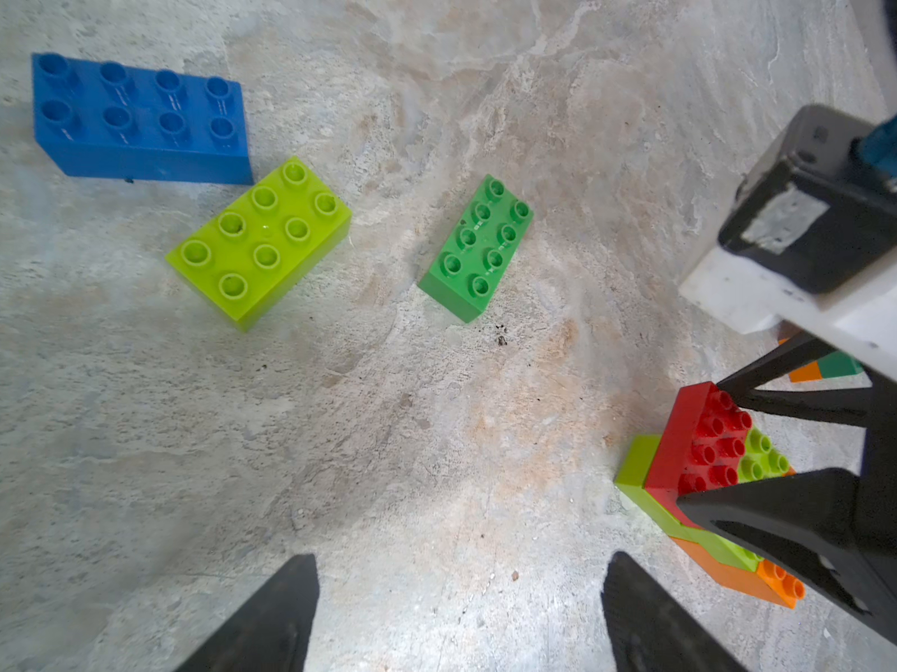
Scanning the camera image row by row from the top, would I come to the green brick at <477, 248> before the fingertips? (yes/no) Yes.
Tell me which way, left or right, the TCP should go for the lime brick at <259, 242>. Left.
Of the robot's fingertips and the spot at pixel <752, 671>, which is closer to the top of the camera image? The robot's fingertips are nearer the top of the camera image than the spot at pixel <752, 671>.
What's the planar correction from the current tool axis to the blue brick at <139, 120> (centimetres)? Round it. Shift 11 centimetres left and 10 centimetres up.
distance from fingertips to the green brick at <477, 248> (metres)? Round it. 0.13 metres.
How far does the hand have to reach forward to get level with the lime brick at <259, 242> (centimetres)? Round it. 8 centimetres.
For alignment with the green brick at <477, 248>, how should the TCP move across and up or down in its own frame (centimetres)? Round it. Right: 1 centimetre, then up: 5 centimetres.
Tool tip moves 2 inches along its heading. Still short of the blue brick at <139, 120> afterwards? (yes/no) Yes.
